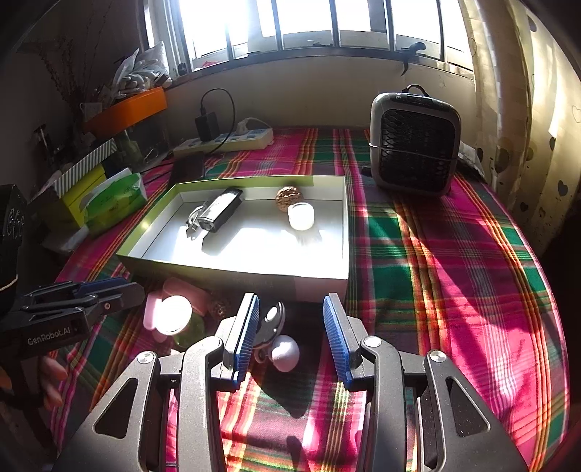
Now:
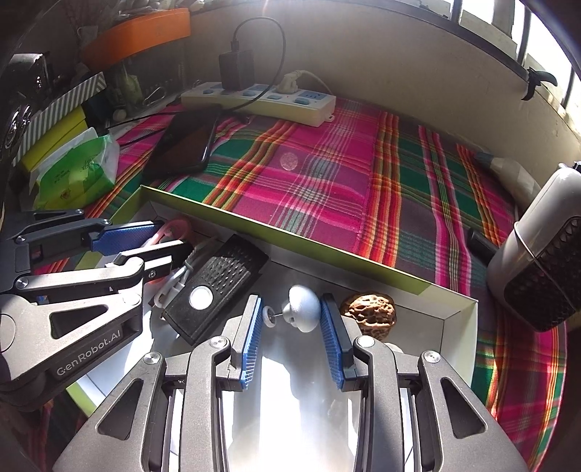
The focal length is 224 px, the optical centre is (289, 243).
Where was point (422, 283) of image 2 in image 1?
[309, 177]
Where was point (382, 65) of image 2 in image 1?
[298, 98]
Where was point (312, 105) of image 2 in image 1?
[257, 136]
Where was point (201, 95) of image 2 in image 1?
[187, 147]
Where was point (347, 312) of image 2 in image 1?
[278, 196]
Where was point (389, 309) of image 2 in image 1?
[295, 189]
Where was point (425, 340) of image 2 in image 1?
[331, 208]
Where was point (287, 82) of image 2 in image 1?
[240, 127]
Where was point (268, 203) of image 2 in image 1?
hidden
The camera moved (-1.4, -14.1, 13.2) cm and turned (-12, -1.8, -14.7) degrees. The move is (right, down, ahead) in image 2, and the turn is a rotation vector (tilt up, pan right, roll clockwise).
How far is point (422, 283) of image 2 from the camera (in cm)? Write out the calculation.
Match in image 1: (309, 177)
Lens distortion: too large to triangulate
Depth ~ 10.2 cm
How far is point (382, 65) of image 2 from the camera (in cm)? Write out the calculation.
Match in image 1: (298, 98)
Lens distortion: too large to triangulate
Depth ~ 26.2 cm
